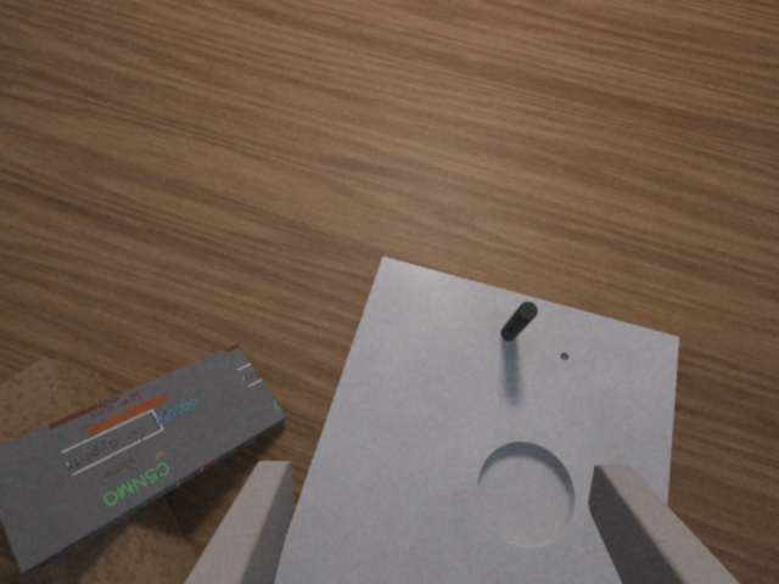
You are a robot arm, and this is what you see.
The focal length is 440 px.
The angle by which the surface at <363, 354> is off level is 0°.
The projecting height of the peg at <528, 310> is 3.9 cm.
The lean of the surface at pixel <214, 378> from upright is 60°.
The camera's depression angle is 69°.
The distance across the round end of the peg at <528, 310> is 0.9 cm.
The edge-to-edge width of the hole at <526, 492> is 4.7 cm.
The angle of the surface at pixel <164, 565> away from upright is 0°.
